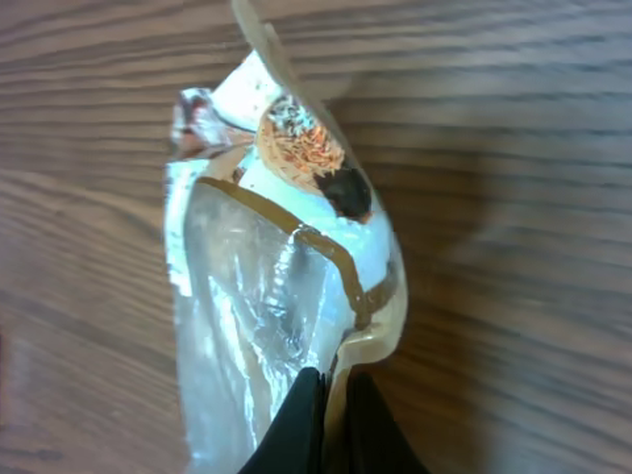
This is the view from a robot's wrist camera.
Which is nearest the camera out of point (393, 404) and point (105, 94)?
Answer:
point (393, 404)
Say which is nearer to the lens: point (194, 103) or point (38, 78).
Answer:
point (194, 103)
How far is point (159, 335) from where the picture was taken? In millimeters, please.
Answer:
212 mm
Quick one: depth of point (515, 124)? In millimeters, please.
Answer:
130 mm
